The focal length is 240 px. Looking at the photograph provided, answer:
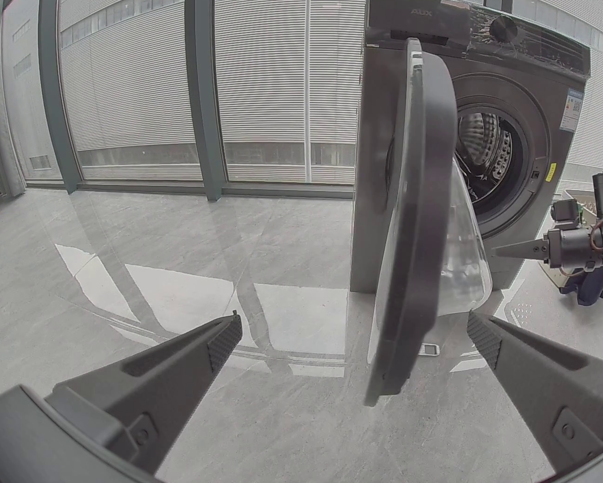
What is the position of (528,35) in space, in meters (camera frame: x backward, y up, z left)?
(-0.245, 0.418, -0.463)

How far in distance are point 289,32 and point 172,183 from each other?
1.17 metres

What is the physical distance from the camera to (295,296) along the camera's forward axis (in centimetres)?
83.0

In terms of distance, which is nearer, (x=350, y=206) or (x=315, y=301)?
(x=315, y=301)

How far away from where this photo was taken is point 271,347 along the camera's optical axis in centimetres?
68.9

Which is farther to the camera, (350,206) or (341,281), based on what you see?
(350,206)

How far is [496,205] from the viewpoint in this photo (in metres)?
0.52

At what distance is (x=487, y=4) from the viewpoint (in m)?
0.58

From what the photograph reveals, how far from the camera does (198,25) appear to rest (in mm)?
861

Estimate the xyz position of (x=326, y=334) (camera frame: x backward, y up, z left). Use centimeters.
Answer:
(-70.8, -27.5, -6.6)

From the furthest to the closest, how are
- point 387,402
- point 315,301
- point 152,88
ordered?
point 152,88 → point 315,301 → point 387,402

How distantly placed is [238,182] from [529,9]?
1.99 meters

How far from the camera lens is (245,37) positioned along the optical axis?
37.88 inches

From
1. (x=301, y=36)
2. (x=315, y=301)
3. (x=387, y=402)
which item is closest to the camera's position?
(x=387, y=402)

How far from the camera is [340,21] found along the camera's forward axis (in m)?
0.84

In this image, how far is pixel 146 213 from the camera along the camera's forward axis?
4.386ft

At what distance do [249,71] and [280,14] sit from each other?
0.33 metres

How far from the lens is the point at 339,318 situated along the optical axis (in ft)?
2.45

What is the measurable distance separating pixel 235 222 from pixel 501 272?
1.16 meters

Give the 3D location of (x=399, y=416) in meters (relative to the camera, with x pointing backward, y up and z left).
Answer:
(-0.496, -0.428, -0.210)

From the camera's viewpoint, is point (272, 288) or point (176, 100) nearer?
point (272, 288)

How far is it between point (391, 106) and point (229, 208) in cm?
108.8

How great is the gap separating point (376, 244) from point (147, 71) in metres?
1.58
